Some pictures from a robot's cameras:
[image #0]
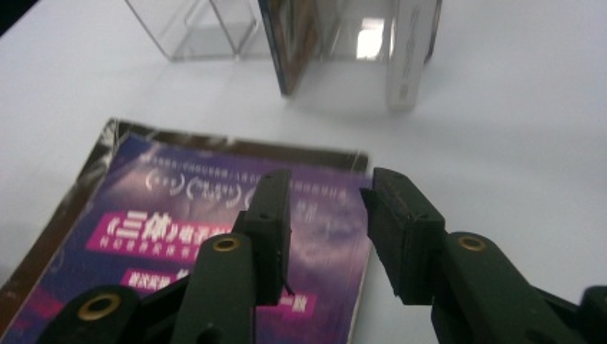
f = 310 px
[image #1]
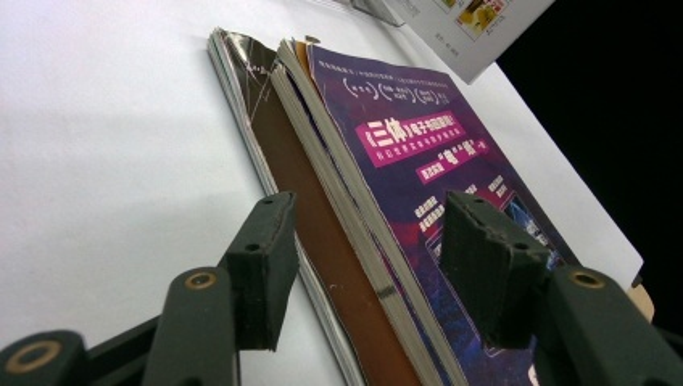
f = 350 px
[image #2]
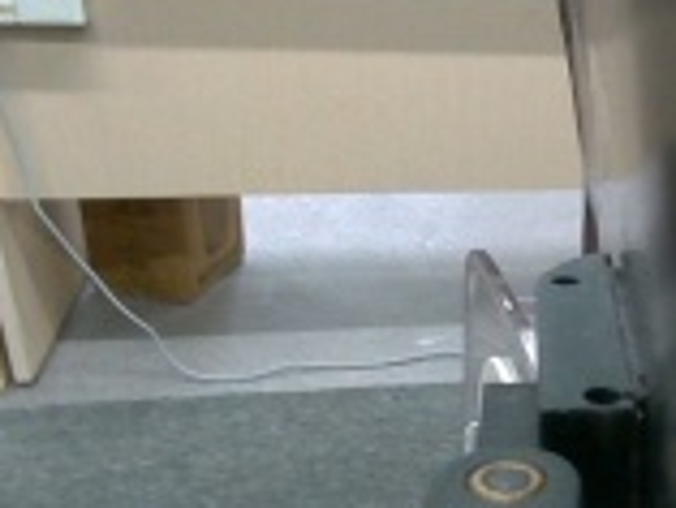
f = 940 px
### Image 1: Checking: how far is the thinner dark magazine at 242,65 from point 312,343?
It's about 5.3 inches.

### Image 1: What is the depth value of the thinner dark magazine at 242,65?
It's about 6.9 inches away.

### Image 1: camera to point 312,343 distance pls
It's 5.1 inches away.

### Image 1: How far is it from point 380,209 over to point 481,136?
About 6.5 inches.

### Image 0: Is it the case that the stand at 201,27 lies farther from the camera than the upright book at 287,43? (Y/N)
Y.

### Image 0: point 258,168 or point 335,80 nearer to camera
Point 258,168 is nearer.

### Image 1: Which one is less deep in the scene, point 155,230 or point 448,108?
The closer one is point 155,230.

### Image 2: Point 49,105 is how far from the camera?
57.8 inches, roughly.

